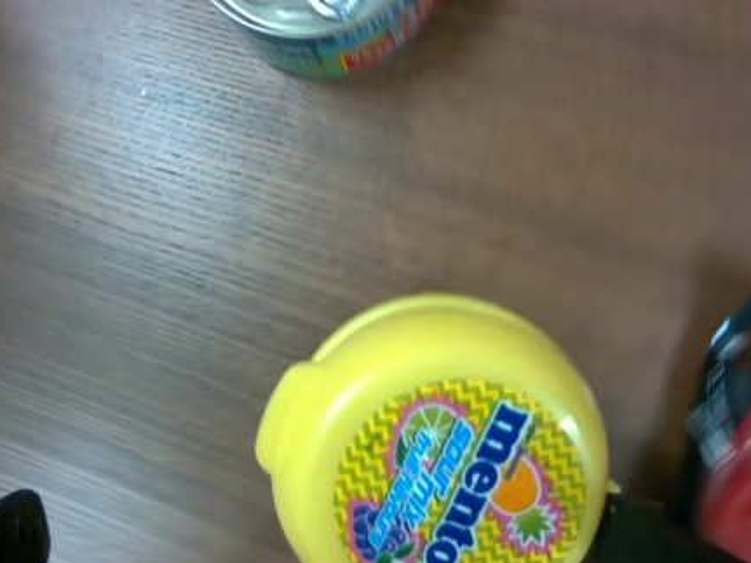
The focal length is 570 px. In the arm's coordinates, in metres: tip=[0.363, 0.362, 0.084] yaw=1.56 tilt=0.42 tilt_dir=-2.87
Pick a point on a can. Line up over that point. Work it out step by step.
Can: at (319, 37)
Spot straight below the gripper: (322, 511)
Offset right in the image ≈ -0.008 m
Offset up in the image ≈ 0.106 m
Image right, in the arm's axes = (cos(yaw), sin(yaw)) = (cos(1.56), sin(1.56)) = (0.011, 1.000)
Image up, in the arm's axes = (-sin(yaw), cos(yaw)) = (-1.000, 0.011)
Move = offset right × image right + offset up × image up = -0.008 × (0.011, 1.000) + 0.106 × (-1.000, 0.011) = (-0.106, -0.007) m
Goal = tip + move = (0.363, 0.362) + (-0.106, -0.007) = (0.257, 0.355) m
Length of the move = √((-0.106)² + (-0.007)²) = 0.106 m
Lined up before moving (within 0.02 m)? 0.106 ≥ 0.02, so no
